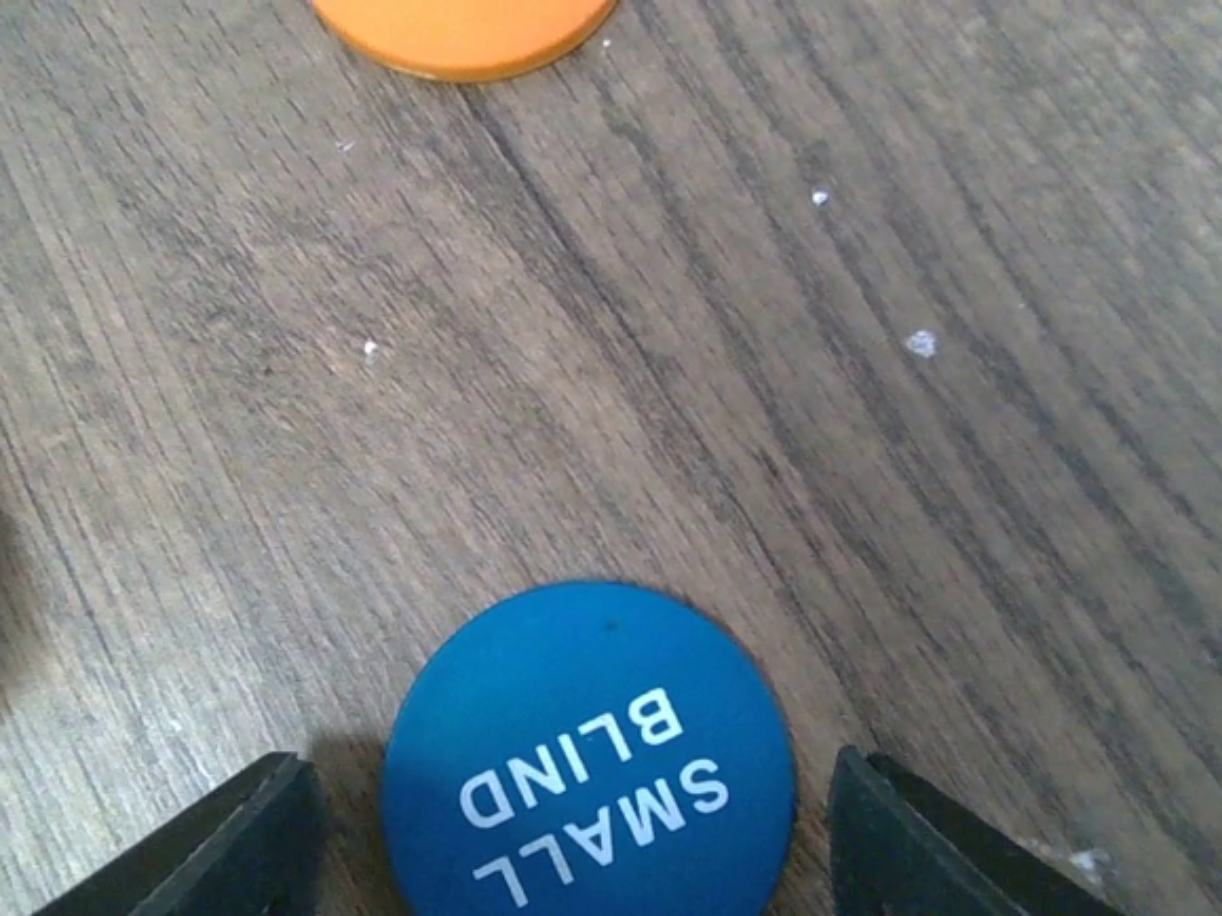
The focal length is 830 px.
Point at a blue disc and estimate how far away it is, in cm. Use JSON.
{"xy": [592, 765], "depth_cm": 9.7}
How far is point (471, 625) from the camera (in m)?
0.100
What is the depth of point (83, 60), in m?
0.112
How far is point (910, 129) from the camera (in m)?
0.114
